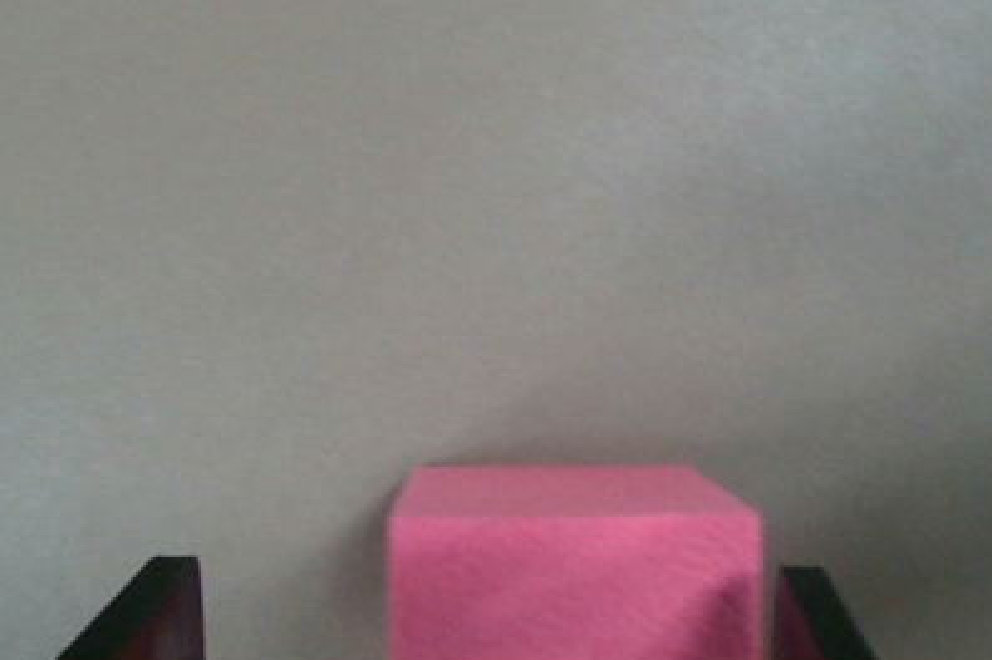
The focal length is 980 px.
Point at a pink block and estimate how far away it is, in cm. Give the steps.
Position in the image: (573, 648)
Edges: (390, 652), (759, 652)
Size in the image = 759 − 390 = 369 px
Real size ≈ 5.9 cm
Depth = focal length × real size / size in the image = 980 × 5.9 / 369 = 15.7 cm
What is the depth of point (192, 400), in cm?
21.3
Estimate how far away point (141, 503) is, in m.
0.210
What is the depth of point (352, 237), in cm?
21.9
